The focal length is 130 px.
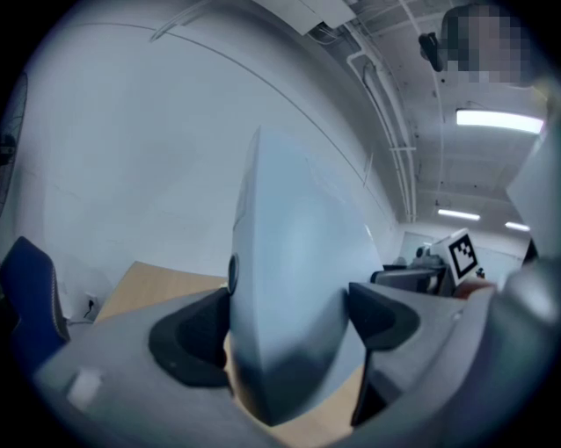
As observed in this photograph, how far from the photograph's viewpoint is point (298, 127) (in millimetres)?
891

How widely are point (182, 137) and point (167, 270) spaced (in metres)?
0.687

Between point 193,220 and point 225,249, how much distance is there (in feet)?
0.797

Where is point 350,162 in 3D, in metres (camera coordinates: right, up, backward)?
(0.815, 0.731, -1.355)

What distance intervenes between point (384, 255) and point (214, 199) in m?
4.025

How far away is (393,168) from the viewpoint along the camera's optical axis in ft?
7.805

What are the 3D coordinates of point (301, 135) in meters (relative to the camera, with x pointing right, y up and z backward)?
(0.156, 0.693, -0.914)

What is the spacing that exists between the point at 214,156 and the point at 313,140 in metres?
0.802

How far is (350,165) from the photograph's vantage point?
1.361 meters

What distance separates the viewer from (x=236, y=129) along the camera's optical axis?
660 mm

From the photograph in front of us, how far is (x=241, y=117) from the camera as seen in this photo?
2.146 feet

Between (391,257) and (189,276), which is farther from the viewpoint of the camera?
(391,257)

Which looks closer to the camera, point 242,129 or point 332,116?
point 242,129

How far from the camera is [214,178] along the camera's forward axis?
0.652 metres

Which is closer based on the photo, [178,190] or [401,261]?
[178,190]

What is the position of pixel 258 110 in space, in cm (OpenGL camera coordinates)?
(-15.2, 73.7, -69.7)

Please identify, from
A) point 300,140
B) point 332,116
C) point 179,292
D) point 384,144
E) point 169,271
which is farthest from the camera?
point 384,144

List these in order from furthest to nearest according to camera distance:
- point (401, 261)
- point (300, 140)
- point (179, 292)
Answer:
1. point (401, 261)
2. point (300, 140)
3. point (179, 292)

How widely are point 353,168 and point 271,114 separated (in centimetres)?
114.4

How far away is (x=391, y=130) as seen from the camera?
1.104 metres

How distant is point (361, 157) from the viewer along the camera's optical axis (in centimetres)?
152.6

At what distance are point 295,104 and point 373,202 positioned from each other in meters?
1.898

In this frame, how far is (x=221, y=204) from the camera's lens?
0.697 m
